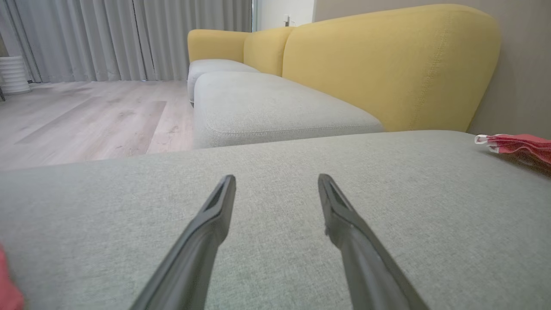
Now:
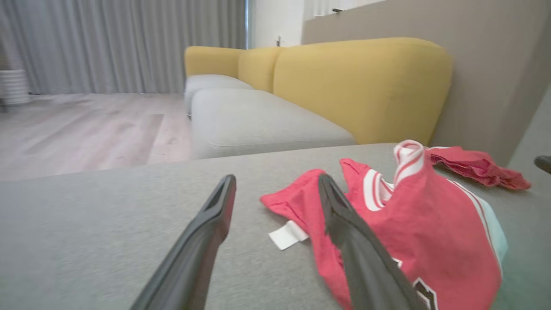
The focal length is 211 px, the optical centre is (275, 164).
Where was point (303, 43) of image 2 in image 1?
[315, 21]
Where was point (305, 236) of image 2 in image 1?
hidden
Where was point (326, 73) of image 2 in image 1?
[346, 51]
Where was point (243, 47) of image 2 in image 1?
[249, 30]
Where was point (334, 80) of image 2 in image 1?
[356, 58]
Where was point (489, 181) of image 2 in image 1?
out of view
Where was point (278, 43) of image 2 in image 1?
[286, 23]
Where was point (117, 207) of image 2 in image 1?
[65, 225]
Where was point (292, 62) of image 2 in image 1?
[305, 41]
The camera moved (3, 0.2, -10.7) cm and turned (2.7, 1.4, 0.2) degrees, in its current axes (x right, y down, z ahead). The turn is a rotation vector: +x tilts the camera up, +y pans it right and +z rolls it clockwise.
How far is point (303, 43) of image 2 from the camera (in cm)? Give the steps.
In image 1: (315, 21)
Lens distortion: small
Without the rotation = (315, 21) rotated by (-2.7, -1.4, -0.2) degrees = (308, 36)
Disparity in y = 36 − 43 = -7 px, too small to triangulate
Depth ≈ 176.1 cm
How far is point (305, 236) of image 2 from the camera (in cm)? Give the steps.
In image 1: hidden, so can't triangulate
Depth ≈ 23.6 cm
